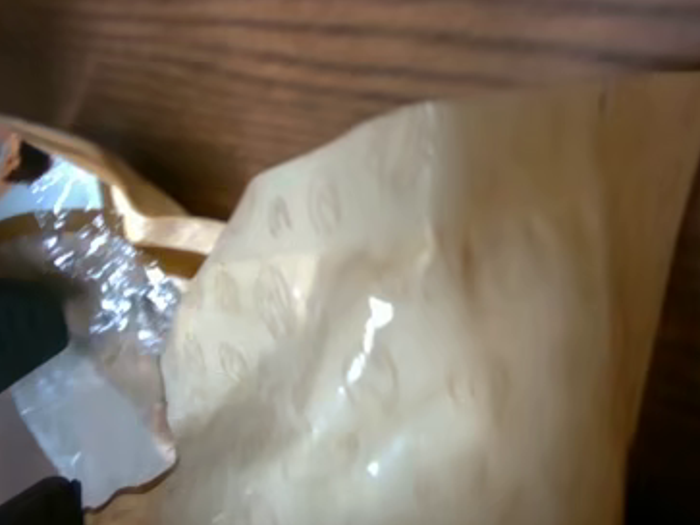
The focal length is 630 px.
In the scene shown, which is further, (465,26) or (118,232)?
(118,232)

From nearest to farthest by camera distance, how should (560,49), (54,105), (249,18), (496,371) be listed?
(496,371)
(560,49)
(249,18)
(54,105)

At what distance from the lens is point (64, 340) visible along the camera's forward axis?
5.42 inches

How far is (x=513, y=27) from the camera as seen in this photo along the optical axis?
0.088m

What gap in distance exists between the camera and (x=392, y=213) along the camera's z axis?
0.220 feet

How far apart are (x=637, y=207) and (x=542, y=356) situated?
0.022 m

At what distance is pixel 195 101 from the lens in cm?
13.5

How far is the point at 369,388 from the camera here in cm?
6.8

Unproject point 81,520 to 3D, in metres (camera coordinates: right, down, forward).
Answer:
(-0.040, 0.039, 0.092)

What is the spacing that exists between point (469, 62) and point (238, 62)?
0.051m

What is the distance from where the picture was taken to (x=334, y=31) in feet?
0.354

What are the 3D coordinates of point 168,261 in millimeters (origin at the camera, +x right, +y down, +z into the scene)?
(-35, 0, 120)

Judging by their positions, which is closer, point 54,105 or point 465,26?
point 465,26

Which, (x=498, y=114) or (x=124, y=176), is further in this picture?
(x=124, y=176)

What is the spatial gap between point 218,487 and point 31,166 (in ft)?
0.274

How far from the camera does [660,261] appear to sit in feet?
0.255

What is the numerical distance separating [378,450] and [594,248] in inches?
1.25

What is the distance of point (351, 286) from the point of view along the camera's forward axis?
0.070 meters

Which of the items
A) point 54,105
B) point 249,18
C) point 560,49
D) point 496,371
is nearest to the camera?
point 496,371

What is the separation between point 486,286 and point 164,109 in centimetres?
10.4

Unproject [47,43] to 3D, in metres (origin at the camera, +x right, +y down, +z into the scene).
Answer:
(-0.082, -0.059, 0.170)

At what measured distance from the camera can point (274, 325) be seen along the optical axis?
79 mm
